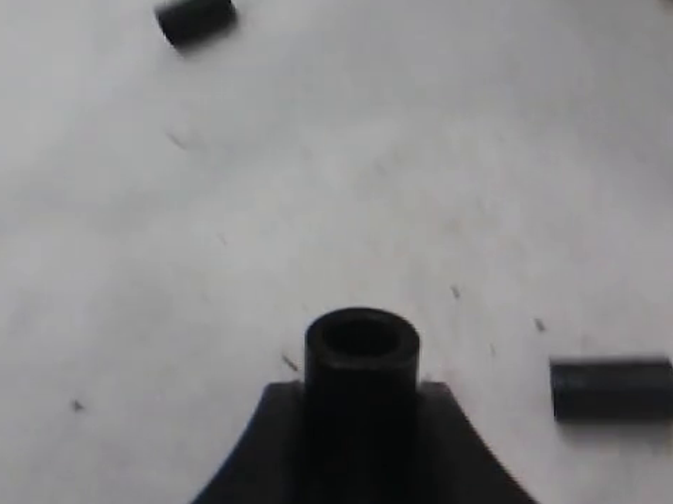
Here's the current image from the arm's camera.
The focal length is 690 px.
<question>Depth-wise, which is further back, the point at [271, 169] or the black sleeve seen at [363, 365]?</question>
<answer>The point at [271, 169].</answer>
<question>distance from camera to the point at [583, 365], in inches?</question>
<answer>7.7 inches.</answer>
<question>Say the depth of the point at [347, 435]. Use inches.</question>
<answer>4.0 inches.</answer>
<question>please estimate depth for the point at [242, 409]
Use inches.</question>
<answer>9.0 inches.</answer>
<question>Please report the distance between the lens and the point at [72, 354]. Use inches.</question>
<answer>10.0 inches.</answer>
